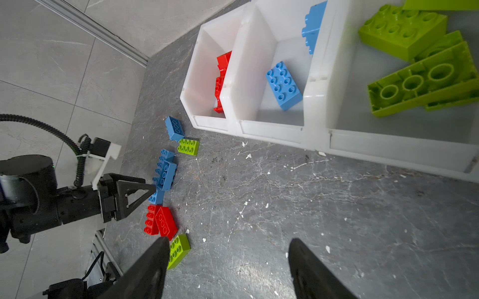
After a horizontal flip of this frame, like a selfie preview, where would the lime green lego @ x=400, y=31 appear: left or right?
Left.
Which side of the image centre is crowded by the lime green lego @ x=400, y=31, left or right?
Right.
